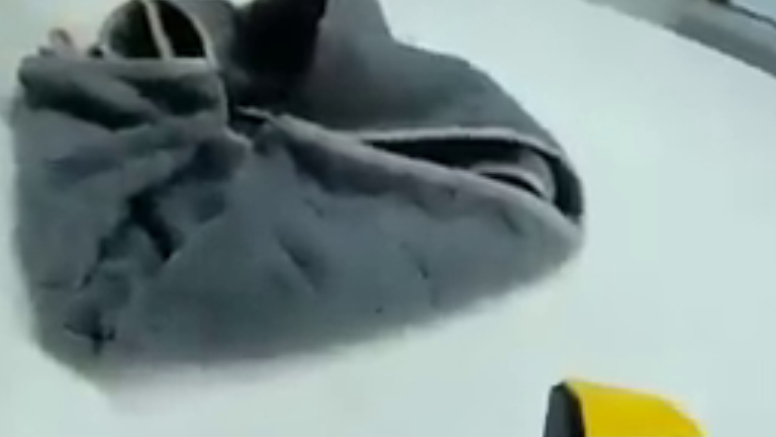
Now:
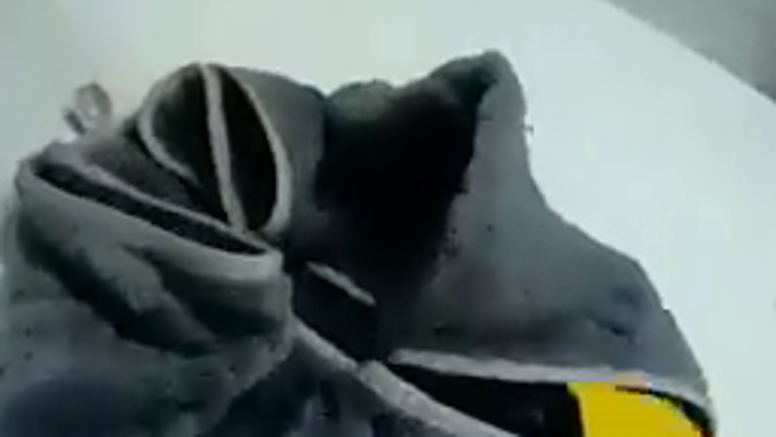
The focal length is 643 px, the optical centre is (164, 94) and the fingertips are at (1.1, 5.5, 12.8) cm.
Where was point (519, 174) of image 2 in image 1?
[373, 15]
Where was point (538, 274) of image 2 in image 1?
[395, 73]
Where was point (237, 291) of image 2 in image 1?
[186, 81]
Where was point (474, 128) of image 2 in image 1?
out of view
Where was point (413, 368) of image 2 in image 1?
[312, 120]
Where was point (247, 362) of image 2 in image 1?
[200, 124]
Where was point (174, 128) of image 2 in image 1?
[126, 43]
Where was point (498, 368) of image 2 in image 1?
[378, 134]
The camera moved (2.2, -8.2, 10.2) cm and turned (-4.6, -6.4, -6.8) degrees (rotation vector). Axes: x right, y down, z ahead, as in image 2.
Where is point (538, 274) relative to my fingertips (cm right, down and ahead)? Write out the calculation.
Same point in image 1: (395, 73)
Lens distortion: too large to triangulate
Depth: about 18.5 cm
Right of the camera: about 12.6 cm
Down from the camera: about 6.1 cm
Offset = (right, down, depth) - fingertips = (12.6, 6.1, 18.5) - (1.1, 5.5, 12.8) = (11.5, 0.6, 5.7) cm
Would the fingertips close on that exact spot? no
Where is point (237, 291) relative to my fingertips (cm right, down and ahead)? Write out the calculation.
Same point in image 1: (186, 81)
Lens distortion: small
With the camera's turn undone = (186, 81) rotated by (4.6, 6.4, 6.8) degrees = (263, 36)
Parallax in y = 36 - 291 = -255 px
Pixels from centre = 36 - 94 = -58 px
Depth = (focal length * move down - pixels from centre * move ahead) / parallax = (643 * (-8.2) - (-58) * 10.2) / (-255) = (-5272.6 - (-591.6)) / (-255) = -4681 / (-255) = 18.4 cm
Right of the camera: about 2.2 cm
Down from the camera: about 5.9 cm
Offset = (right, down, depth) - fingertips = (2.2, 5.9, 18.4) - (1.1, 5.5, 12.8) = (1.1, 0.4, 5.6) cm
Would the fingertips close on that exact spot? no
